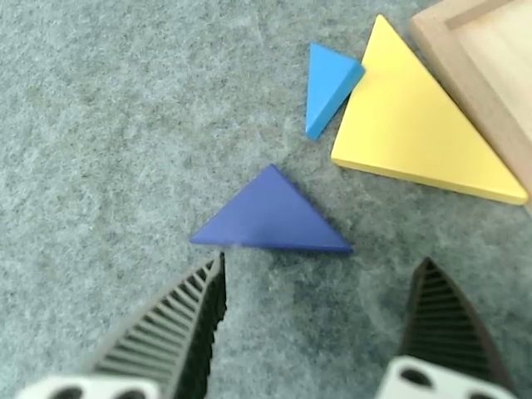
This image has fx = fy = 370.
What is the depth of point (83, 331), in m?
0.175
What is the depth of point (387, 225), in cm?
14.4
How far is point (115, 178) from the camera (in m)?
0.191
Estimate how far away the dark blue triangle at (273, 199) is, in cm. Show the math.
True size ≈ 3.3 cm
Edges: (271, 248), (275, 166)
Size in the image = √((275 - 271)² + (248 - 166)²) = 82 px
Depth = focal length × true size / size in the image = 370 × 3.3 / 82 = 14.9 cm
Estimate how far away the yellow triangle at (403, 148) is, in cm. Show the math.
True size ≈ 3.8 cm
Edges: (374, 172), (455, 106)
Size in the image = √((455 - 374)² + (172 - 106)²) = 104 px
Depth = focal length × true size / size in the image = 370 × 3.8 / 104 = 13.5 cm
